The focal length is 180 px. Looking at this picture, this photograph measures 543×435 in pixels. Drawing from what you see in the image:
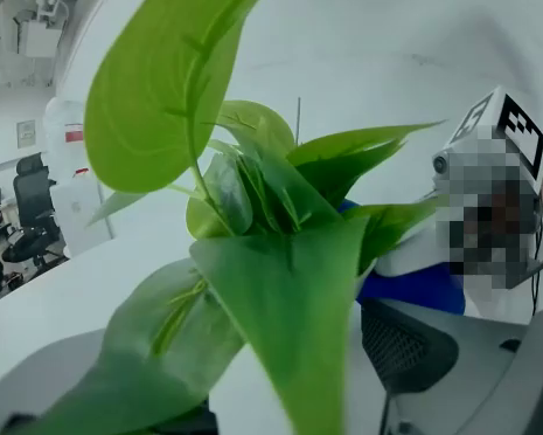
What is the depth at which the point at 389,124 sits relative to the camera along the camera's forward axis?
21.5cm

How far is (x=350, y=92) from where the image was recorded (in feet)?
0.740

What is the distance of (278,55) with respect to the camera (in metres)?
0.252

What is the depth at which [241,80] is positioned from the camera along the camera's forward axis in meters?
0.297

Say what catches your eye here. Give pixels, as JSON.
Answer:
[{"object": "plant", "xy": [265, 275]}]

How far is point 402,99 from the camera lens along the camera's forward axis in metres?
0.194

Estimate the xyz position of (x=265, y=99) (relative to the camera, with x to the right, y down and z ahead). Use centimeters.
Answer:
(-1.4, -21.4, 29.0)

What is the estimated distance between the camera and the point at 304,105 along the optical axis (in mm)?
265

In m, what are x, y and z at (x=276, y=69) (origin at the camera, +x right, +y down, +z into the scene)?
(0.003, -0.264, 0.263)

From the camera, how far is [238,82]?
0.989 feet

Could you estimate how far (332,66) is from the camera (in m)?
0.223

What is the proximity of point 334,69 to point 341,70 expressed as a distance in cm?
1.2
